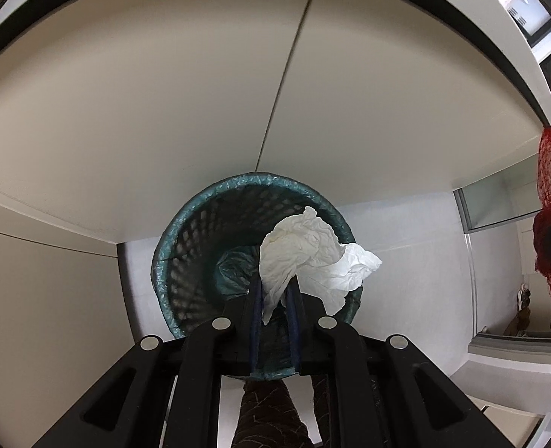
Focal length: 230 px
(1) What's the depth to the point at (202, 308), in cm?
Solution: 37.3 centimetres
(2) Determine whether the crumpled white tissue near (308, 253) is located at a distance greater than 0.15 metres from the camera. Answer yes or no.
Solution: no
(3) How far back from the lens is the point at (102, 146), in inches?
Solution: 7.1 inches
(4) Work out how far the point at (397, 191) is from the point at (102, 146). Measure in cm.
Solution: 78.0 centimetres
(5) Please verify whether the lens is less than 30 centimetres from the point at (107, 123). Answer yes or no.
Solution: yes
